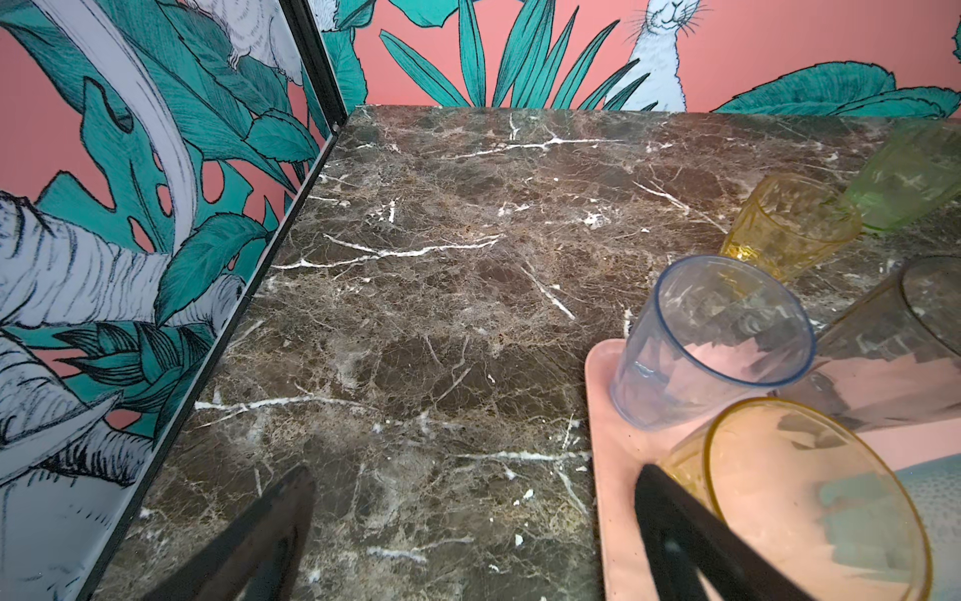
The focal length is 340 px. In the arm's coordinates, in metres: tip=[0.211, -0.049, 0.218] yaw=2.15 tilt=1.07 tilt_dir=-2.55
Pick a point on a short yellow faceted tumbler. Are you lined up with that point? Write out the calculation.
Short yellow faceted tumbler: pixel (799, 487)
Where the gripper would land if it went straight down: (475, 523)
Offset right in the image ≈ 0.179 m
Offset up in the image ≈ 0.009 m
Image right, in the arm's axes = (cos(yaw), sin(yaw)) = (cos(2.15), sin(2.15)) = (-0.547, 0.837)
Image up, in the arm's axes = (-sin(yaw), cos(yaw)) = (-0.837, -0.547)
Move = offset right · image right + offset up · image up = 0.179 · (-0.547, 0.837) + 0.009 · (-0.837, -0.547) = (-0.105, 0.145) m
Target = tip + move = (0.211, -0.049) + (-0.105, 0.145) = (0.106, 0.096) m
Length of the move = √((-0.105)² + 0.145²) = 0.179 m
Lined up (within 0.02 m)? 0.179 ≥ 0.02, so no
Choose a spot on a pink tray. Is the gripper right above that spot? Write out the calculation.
Pink tray: pixel (625, 447)
Where the gripper would land if it went straight down: (475, 523)
Offset right in the image ≈ 0.131 m
Offset up in the image ≈ 0.048 m
Image right, in the arm's axes = (cos(yaw), sin(yaw)) = (cos(2.15), sin(2.15)) = (-0.547, 0.837)
Image up, in the arm's axes = (-sin(yaw), cos(yaw)) = (-0.837, -0.547)
Move = offset right · image right + offset up · image up = 0.131 · (-0.547, 0.837) + 0.048 · (-0.837, -0.547) = (-0.112, 0.083) m
Target = tip + move = (0.211, -0.049) + (-0.112, 0.083) = (0.099, 0.034) m
Length of the move = √((-0.112)² + 0.083²) = 0.139 m
Lined up (within 0.02 m)? 0.139 ≥ 0.02, so no
